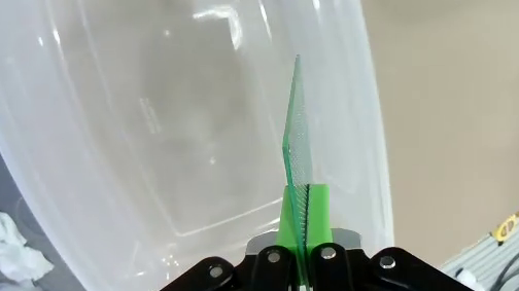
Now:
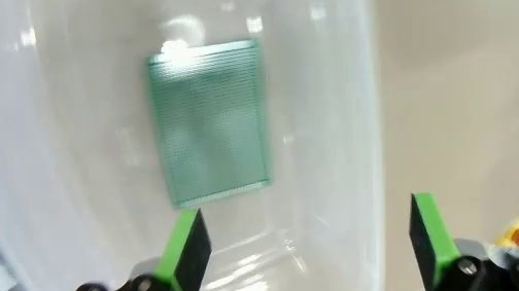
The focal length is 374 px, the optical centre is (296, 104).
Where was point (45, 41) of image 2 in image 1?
[66, 25]
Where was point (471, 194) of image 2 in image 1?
[488, 163]
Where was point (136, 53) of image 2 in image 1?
[149, 31]
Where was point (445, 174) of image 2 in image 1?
[459, 141]
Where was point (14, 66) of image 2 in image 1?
[38, 49]
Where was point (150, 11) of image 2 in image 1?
out of view
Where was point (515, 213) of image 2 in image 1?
out of view
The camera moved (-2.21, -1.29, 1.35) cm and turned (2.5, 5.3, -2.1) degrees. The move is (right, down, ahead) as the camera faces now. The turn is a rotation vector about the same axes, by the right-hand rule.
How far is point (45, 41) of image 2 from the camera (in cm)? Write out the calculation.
Match in image 1: (66, 25)
Lens distortion: too large to triangulate
Estimated depth ≈ 21.2 cm
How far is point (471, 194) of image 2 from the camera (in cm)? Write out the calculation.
Match in image 1: (488, 163)
Lens distortion: too large to triangulate
Estimated depth ≈ 42.9 cm
